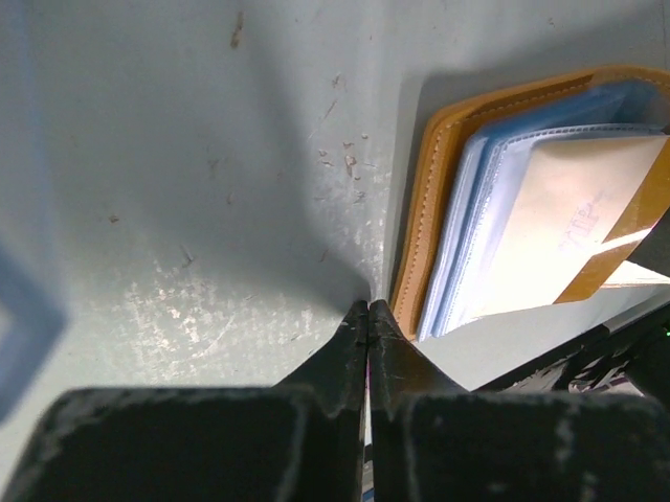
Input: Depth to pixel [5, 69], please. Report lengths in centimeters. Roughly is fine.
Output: 7
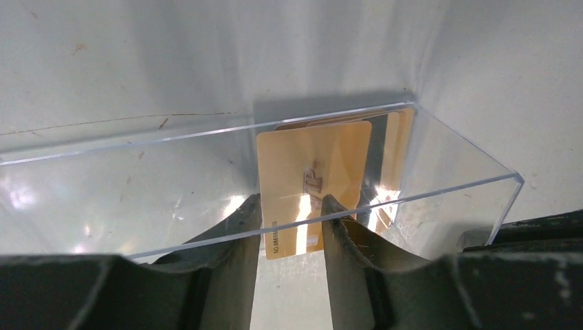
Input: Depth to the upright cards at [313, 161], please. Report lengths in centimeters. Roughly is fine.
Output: 15
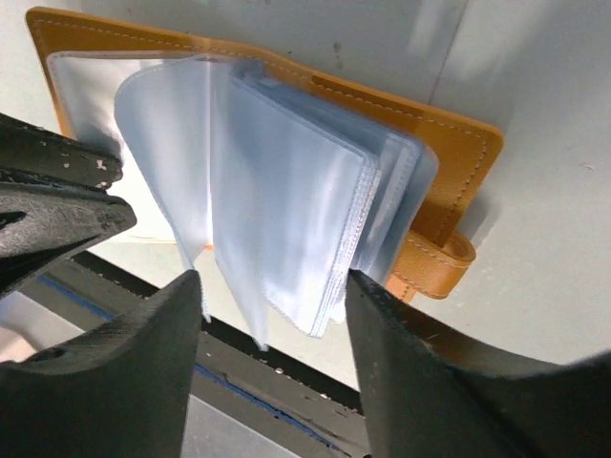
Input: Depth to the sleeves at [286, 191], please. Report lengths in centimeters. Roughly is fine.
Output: 13
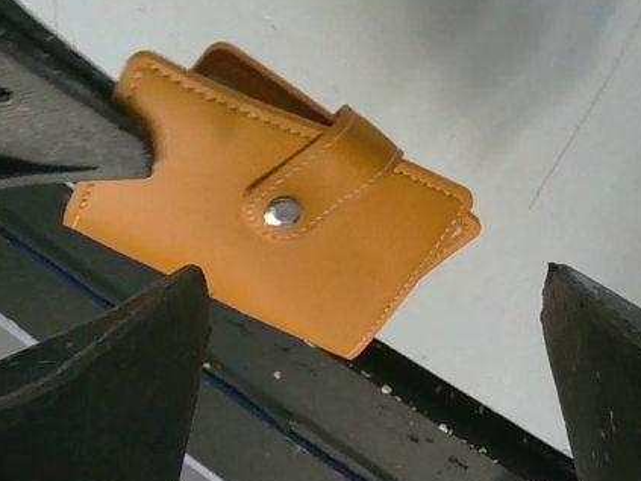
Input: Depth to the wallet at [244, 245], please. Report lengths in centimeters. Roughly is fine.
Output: 19
